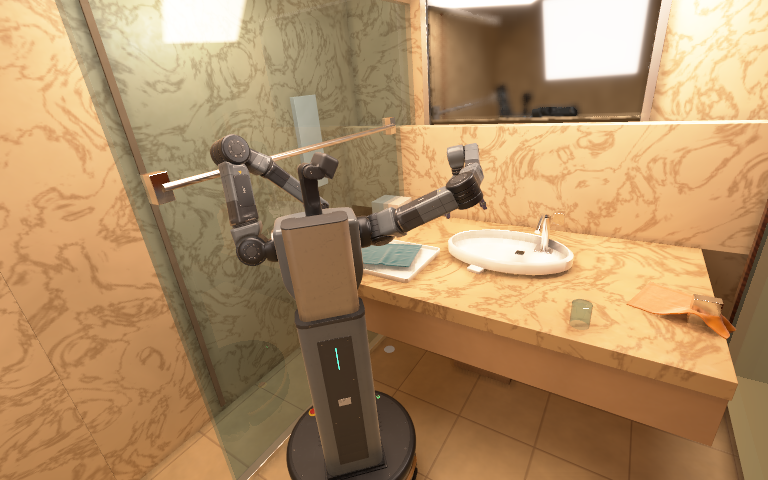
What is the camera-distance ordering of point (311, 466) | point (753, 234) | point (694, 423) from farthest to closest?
point (753, 234), point (311, 466), point (694, 423)

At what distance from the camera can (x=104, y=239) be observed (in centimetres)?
158.5

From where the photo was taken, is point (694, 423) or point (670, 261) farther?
point (670, 261)

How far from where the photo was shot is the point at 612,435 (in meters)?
1.88

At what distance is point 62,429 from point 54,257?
2.433ft

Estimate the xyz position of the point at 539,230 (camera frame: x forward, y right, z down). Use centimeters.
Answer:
(169.0, 71.1, -4.3)

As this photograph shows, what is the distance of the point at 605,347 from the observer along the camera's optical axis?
1.26 m

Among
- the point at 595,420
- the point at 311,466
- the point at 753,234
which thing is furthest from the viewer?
the point at 595,420

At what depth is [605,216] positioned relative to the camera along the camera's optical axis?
6.601ft

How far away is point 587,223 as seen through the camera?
2075 millimetres

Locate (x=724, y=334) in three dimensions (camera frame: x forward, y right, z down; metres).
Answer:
(1.258, 1.158, 0.321)

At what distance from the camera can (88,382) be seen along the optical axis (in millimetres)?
1615

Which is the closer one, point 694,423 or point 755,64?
point 694,423

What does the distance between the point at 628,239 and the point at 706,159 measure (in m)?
0.50

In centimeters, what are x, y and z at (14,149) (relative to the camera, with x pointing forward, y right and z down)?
(131.3, -131.2, -32.1)

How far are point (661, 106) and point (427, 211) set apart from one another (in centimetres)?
149.9

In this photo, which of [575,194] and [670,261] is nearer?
[670,261]

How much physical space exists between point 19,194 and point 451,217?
214.5cm

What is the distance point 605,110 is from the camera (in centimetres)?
198.6

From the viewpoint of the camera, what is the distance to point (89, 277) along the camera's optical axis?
156.0cm

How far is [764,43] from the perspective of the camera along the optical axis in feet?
5.30

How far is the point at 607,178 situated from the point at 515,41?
921 mm

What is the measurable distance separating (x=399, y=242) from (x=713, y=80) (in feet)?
5.59
